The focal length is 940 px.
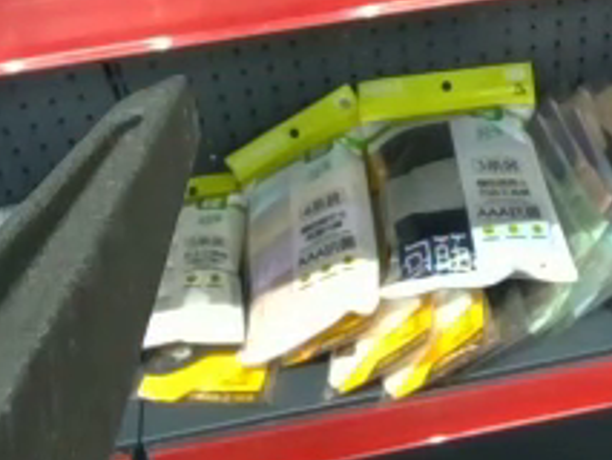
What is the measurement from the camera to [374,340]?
2.330 ft

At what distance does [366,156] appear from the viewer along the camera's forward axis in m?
0.775

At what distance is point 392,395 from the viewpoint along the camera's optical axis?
2.344 ft

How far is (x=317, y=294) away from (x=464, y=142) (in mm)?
162

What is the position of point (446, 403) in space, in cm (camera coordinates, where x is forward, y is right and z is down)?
(71.2, 10.5, 12.8)

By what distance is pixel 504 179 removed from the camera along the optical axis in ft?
2.338

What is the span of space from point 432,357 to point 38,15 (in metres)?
0.382

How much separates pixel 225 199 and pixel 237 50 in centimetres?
12.7

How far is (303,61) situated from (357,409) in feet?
0.977

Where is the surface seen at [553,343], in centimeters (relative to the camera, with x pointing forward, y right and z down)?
(71.0, 18.6, 8.6)

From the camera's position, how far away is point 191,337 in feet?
2.477

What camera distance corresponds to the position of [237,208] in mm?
822

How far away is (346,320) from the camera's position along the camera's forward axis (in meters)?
0.713

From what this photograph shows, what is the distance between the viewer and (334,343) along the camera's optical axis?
0.727 m

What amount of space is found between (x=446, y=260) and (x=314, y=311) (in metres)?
0.107

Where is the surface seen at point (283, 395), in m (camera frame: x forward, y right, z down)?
(0.738, -0.014, 0.122)

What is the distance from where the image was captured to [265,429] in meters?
0.729
